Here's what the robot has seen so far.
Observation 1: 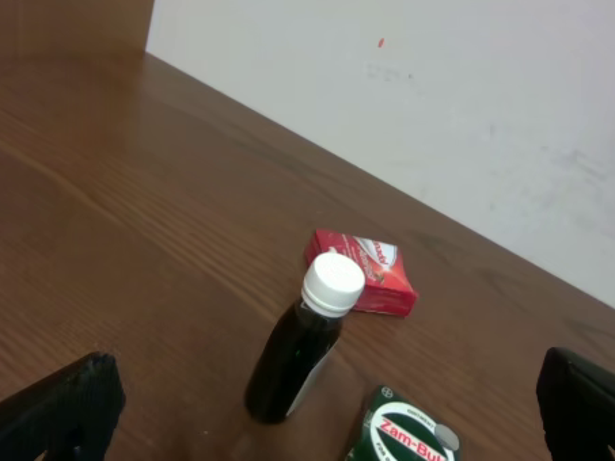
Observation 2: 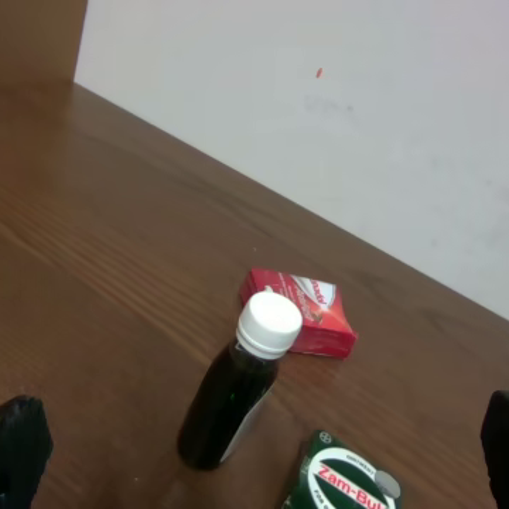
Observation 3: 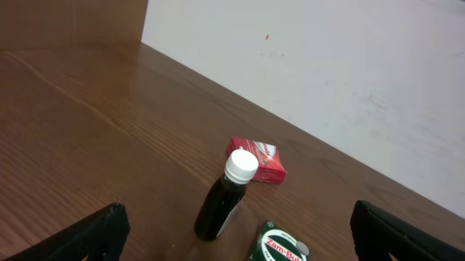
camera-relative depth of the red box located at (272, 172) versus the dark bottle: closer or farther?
Farther.
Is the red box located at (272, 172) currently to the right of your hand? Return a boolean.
True
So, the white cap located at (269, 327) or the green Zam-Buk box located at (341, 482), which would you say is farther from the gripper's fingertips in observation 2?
The green Zam-Buk box.
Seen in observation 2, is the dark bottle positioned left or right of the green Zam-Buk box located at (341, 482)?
Left.
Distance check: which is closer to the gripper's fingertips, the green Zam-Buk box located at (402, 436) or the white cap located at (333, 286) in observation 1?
The white cap.
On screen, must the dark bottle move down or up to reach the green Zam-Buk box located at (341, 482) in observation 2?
Down.
